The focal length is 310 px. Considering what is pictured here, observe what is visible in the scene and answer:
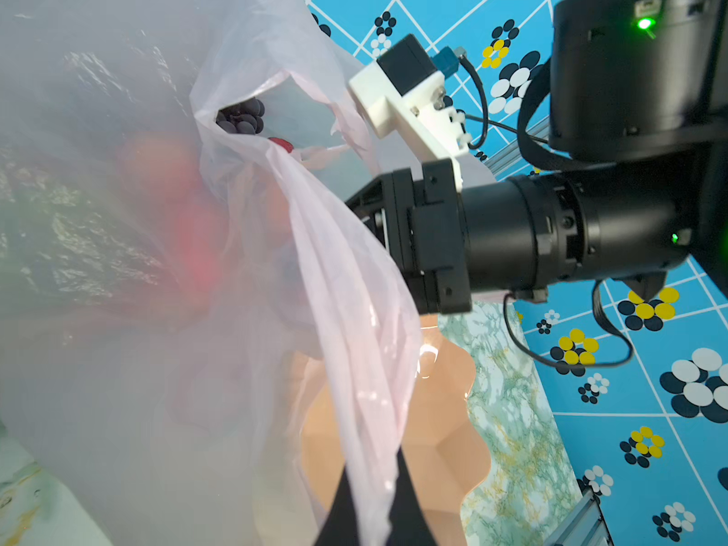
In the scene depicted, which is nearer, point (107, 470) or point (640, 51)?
point (640, 51)

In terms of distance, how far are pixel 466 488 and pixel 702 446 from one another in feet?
1.745

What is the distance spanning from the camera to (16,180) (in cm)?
21.4

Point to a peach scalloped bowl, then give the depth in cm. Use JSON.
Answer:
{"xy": [446, 449], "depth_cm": 34.3}

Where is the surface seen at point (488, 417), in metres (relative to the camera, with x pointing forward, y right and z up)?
(0.483, 0.195, -0.208)

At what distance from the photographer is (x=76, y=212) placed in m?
0.229

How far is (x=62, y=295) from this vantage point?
210 millimetres

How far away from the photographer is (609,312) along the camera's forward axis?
63.9cm

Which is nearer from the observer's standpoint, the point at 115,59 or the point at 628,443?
the point at 115,59

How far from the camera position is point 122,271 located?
236mm

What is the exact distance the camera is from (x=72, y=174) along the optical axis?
23.6 cm

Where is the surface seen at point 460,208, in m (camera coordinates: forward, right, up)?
(0.147, 0.048, 0.030)

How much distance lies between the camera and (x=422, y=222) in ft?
0.433

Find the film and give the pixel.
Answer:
(371, 472)

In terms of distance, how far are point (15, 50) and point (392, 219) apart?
33.5cm

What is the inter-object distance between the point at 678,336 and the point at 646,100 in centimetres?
68.1

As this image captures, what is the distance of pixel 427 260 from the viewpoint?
130 mm

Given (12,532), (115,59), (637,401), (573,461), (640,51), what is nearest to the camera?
(640,51)

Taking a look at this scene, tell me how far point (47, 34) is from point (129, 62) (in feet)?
0.184
